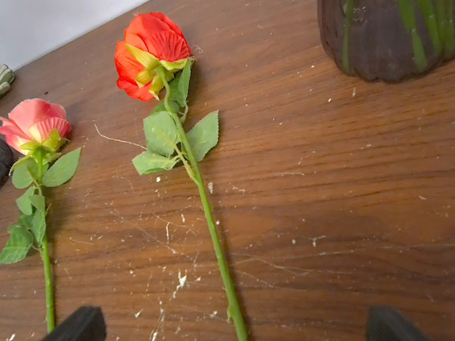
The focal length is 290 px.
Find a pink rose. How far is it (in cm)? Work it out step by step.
Position in the image: (35, 117)
Edges: (23, 101), (42, 144)
Apparent size = sqrt((42 - 23)**2 + (144 - 101)**2) = 47 px
Real size ~ 5.3 cm
Depth = focal length * real size / apparent size = 290 * 5.3 / 47 = 32.7 cm
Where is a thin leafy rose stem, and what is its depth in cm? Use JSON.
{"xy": [236, 314], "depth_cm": 17.0}
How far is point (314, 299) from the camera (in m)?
0.160
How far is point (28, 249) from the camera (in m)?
0.280
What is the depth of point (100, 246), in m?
0.254
